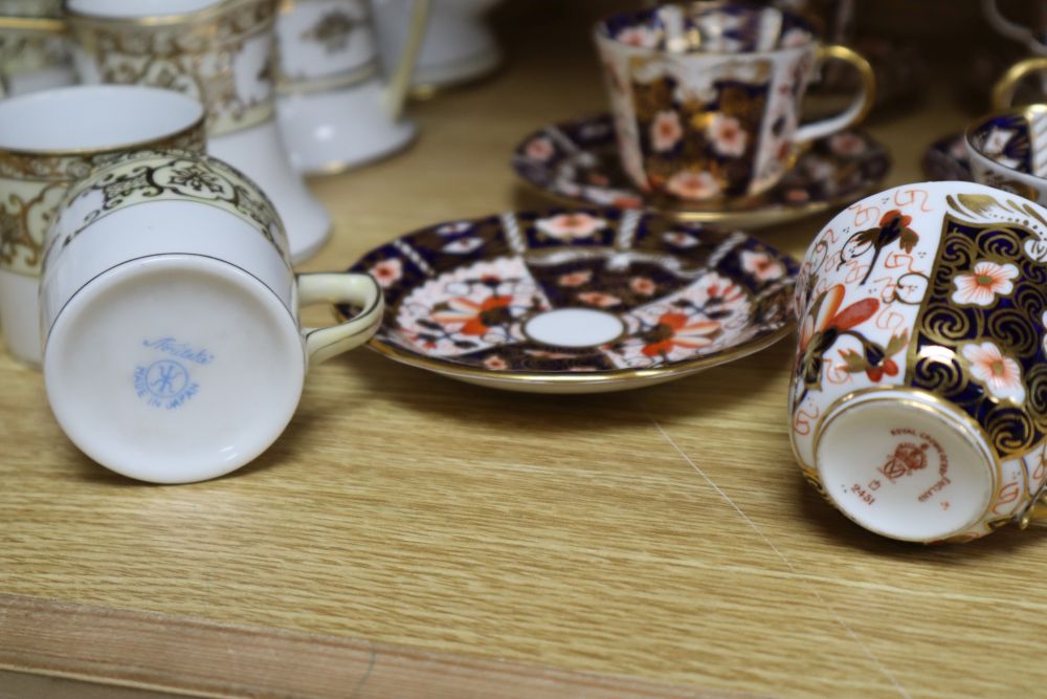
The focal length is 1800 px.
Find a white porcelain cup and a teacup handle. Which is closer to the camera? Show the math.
White porcelain cup: at (181, 318), depth ≈ 42.4 cm
Teacup handle: at (854, 105), depth ≈ 56.4 cm
Comparison: 42.4 < 56.4
Closer to the camera: white porcelain cup
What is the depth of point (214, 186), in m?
0.441
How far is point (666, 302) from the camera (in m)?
0.506
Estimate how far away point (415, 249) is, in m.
0.525
